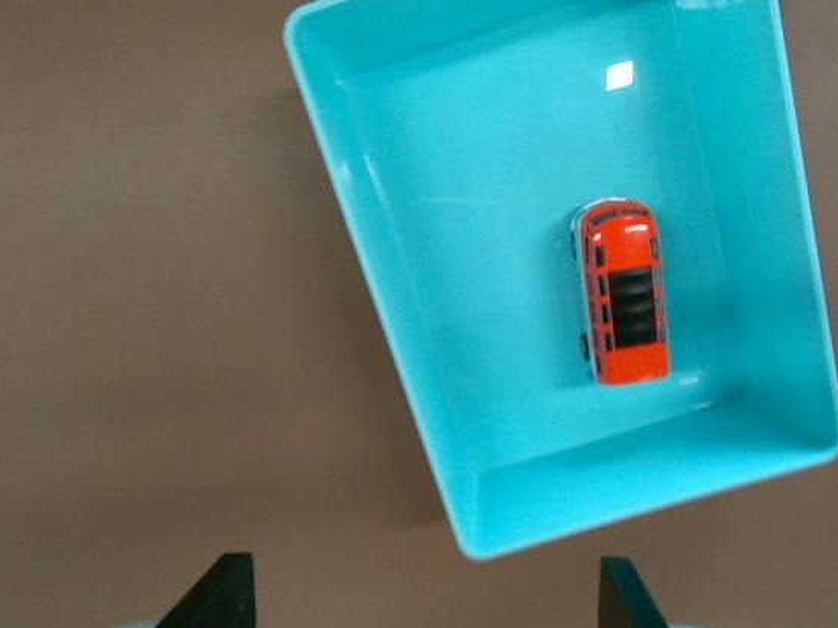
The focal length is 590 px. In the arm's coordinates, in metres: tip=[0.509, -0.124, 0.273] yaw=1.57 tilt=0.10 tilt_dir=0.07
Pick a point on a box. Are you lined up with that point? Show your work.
Box: at (438, 446)
Going straight down, the gripper lands at: (449, 357)
Offset right in the image ≈ -0.006 m
Offset up in the image ≈ -0.040 m
Image right, in the arm's axes = (cos(yaw), sin(yaw)) = (cos(1.57), sin(1.57)) = (0.001, 1.000)
Image up, in the arm's axes = (-sin(yaw), cos(yaw)) = (-1.000, 0.001)
Move = offset right × image right + offset up × image up = -0.006 × (0.001, 1.000) + (-0.040) × (-1.000, 0.001) = (0.040, -0.006) m
Target = tip + move = (0.509, -0.124) + (0.040, -0.006) = (0.549, -0.130) m
Length of the move = √(0.040² + (-0.006)²) = 0.040 m
Lined up (within 0.02 m)? 0.040 ≥ 0.02, so no
